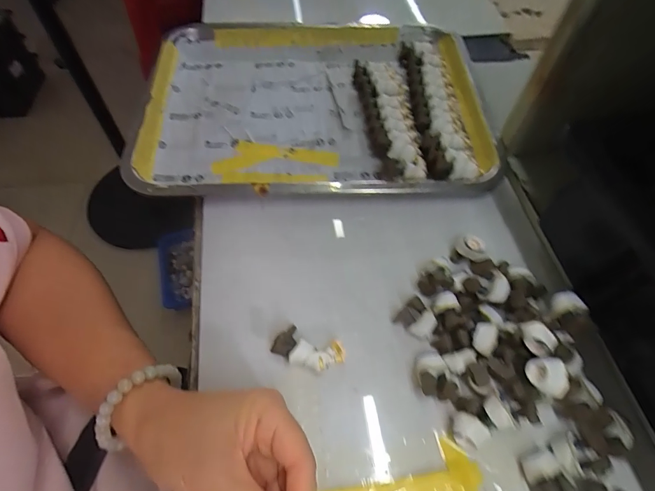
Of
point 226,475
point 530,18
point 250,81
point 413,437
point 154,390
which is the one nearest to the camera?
point 226,475

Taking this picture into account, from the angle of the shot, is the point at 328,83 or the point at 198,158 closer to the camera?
the point at 198,158

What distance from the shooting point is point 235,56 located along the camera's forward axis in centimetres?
46.5

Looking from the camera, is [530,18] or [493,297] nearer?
[493,297]

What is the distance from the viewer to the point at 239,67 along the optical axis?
0.453 m

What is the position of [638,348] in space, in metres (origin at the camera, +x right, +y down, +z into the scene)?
(0.216, 0.072, 0.265)

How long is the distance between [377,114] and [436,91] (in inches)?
2.86

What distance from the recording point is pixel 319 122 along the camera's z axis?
398 millimetres

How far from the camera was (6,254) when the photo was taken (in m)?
0.263

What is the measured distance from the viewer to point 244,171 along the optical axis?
361 mm

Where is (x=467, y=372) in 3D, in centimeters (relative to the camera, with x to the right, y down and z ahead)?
(9.4, 8.5, 25.7)

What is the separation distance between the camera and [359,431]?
0.832ft

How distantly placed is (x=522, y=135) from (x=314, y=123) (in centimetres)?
19.9

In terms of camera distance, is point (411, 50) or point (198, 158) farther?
point (411, 50)

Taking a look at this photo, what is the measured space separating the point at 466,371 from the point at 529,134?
217mm

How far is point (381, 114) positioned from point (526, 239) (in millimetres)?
182

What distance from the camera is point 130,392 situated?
21.9cm

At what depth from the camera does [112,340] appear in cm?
25.0

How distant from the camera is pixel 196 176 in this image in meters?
0.355

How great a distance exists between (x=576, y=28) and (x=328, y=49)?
0.957 ft

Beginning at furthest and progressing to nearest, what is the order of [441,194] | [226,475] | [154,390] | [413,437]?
[441,194]
[413,437]
[154,390]
[226,475]

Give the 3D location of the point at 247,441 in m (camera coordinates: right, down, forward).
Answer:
(-0.042, 0.102, 0.198)

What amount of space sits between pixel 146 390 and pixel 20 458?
77 mm
